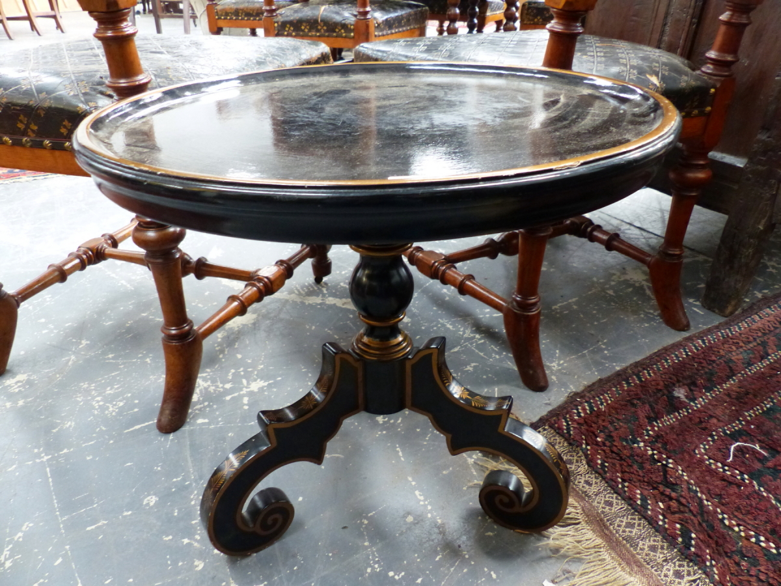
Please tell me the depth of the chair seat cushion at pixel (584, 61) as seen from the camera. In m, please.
1.128 m

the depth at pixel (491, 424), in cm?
85.3 cm

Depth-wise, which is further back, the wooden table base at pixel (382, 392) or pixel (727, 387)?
Pixel (727, 387)

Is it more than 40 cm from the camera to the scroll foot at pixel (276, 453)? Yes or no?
Yes

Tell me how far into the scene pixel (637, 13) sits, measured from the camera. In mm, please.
1401 mm

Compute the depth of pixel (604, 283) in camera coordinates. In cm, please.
140.3 cm

